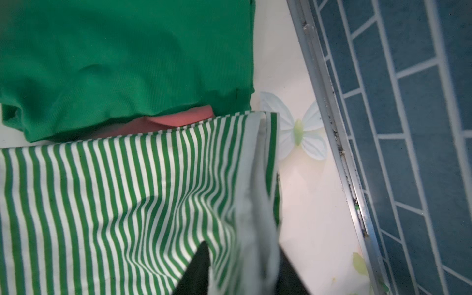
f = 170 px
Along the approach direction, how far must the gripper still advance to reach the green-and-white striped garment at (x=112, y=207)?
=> 65 mm
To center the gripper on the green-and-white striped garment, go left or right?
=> left
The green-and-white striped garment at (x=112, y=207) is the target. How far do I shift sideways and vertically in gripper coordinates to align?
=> left by 130 mm / down by 36 mm
